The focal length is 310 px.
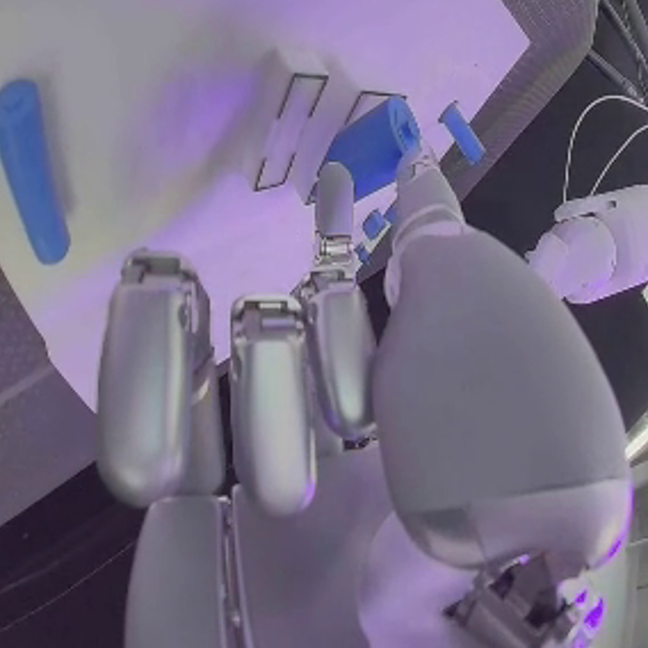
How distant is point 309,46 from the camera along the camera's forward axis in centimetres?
10.5

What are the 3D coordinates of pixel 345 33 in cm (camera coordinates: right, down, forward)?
(0.5, -9.9, 10.8)

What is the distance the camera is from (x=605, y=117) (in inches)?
20.85

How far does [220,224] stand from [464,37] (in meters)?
0.18

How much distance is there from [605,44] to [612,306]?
28.16 inches

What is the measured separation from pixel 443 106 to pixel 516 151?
731 millimetres

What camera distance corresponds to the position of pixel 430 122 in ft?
0.72

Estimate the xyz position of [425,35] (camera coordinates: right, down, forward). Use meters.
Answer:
(0.051, -0.128, 0.132)

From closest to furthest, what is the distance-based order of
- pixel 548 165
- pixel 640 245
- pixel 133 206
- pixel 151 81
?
pixel 151 81 < pixel 133 206 < pixel 640 245 < pixel 548 165

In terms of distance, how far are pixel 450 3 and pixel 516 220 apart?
0.85m

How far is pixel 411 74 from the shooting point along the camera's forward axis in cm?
15.5

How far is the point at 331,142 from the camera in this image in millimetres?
140

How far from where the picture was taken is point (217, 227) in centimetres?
16.5

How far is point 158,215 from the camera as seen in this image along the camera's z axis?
129 mm

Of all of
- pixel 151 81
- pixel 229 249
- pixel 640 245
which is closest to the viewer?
pixel 151 81

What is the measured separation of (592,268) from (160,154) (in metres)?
0.40

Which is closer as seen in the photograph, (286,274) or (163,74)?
(163,74)

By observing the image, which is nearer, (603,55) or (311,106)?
(311,106)

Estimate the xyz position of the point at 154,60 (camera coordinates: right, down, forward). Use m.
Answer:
(-0.057, -0.061, 0.075)

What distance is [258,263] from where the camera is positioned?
23.3cm

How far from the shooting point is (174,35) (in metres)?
0.07

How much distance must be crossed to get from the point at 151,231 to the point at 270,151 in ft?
0.21

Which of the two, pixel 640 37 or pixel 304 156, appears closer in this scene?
pixel 304 156
